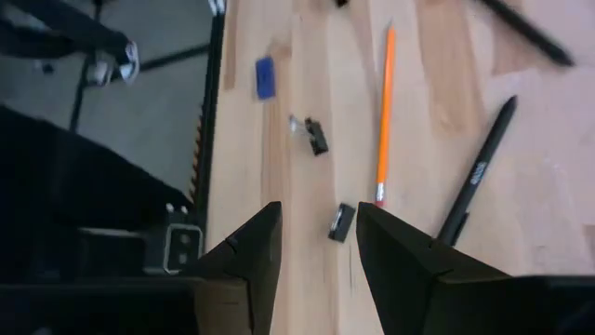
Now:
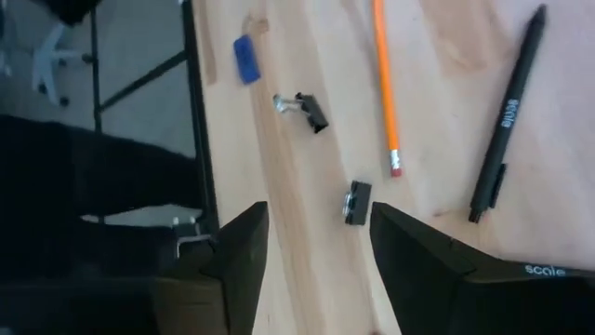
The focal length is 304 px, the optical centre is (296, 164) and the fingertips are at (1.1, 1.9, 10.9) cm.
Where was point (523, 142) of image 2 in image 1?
[484, 199]
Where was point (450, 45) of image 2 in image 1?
[441, 108]
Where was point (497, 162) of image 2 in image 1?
[462, 210]
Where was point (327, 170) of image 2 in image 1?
[320, 190]
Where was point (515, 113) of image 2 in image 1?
[482, 174]
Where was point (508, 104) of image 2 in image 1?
[477, 166]
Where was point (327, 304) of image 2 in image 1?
[296, 308]
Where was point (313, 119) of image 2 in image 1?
[317, 143]
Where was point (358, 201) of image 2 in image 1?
[343, 221]
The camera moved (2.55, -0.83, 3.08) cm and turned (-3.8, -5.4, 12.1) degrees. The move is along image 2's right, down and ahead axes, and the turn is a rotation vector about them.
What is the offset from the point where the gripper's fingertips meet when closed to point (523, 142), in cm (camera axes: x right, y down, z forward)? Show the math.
In image 1: (484, 199)
Lens distortion: small
Without the rotation = (484, 199) rotated by (3.8, 5.4, -12.1) degrees = (527, 135)
Shift in y = 135 − 142 = -7 px, too small to triangulate
Depth by eye ≈ 19.0 cm
Right of the camera ≈ 14.4 cm
Down from the camera ≈ -1.4 cm
From the fingertips = (right, down, depth) − fingertips = (14.4, -1.4, 19.0) − (1.1, 1.9, 10.9) = (13.3, -3.3, 8.1) cm
Is that point where the fingertips would close? no
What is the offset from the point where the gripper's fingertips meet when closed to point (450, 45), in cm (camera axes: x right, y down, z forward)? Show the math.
In image 1: (441, 108)
Lens distortion: small
Without the rotation = (441, 108) rotated by (3.8, 5.4, -12.1) degrees = (462, 49)
Shift in x = 462 − 450 = 12 px
Pixels from centre = 462 − 296 = 166 px
Depth = (focal length × move right − pixels from centre × move ahead) ÷ shift = (304 × 2.55 − 166 × 3.08) ÷ 12 = (775.2 − 511.28) ÷ 12 = 263.92 ÷ 12 = 22.0 cm
Right of the camera ≈ 11.3 cm
Down from the camera ≈ -8.7 cm
From the fingertips = (right, down, depth) − fingertips = (11.3, -8.7, 22.0) − (1.1, 1.9, 10.9) = (10.2, -10.6, 11.1) cm
Is that point where the fingertips would close? no
